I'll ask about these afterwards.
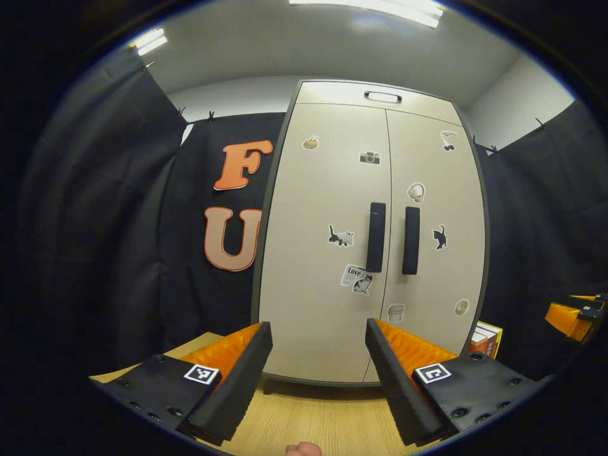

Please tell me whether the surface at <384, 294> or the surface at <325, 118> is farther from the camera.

the surface at <325, 118>

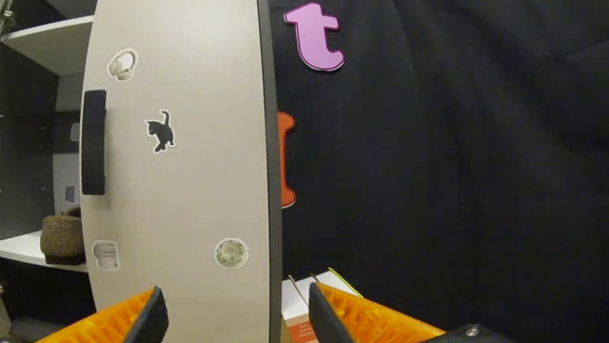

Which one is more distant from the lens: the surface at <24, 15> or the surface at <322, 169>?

the surface at <322, 169>

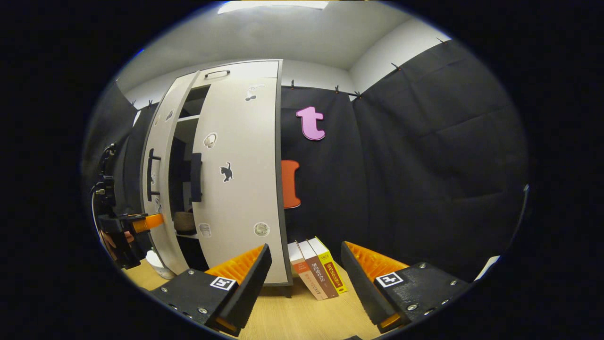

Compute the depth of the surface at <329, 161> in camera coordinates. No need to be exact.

94 centimeters

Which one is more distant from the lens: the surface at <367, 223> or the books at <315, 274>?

the surface at <367, 223>

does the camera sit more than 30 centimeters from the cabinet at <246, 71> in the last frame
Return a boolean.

true

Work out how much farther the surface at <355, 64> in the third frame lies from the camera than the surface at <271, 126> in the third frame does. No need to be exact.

129 centimeters

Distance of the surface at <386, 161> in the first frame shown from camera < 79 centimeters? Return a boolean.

true

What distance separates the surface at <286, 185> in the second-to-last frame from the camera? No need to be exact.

87 centimeters

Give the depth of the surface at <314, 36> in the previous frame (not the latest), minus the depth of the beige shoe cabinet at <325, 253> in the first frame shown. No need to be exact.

50 centimeters

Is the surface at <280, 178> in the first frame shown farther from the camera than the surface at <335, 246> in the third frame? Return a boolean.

false

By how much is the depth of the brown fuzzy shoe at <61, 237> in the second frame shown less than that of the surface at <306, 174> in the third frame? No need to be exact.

58 centimeters

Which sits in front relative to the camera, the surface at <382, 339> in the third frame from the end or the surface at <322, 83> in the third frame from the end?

the surface at <382, 339> in the third frame from the end

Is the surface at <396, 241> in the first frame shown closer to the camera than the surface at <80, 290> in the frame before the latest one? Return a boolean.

true

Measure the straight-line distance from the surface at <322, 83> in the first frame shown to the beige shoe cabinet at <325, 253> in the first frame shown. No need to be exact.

57 centimeters

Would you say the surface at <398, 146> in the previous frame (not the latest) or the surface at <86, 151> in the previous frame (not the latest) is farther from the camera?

the surface at <398, 146> in the previous frame (not the latest)

